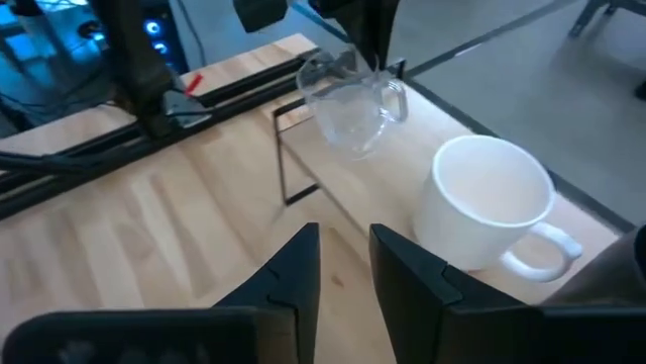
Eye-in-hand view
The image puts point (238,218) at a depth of 49.7 centimeters.
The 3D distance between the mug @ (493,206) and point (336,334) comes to 23.8 centimeters.
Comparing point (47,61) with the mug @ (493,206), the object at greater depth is point (47,61).
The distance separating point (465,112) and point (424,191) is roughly 198.2 centimeters.
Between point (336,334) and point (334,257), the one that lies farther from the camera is point (334,257).
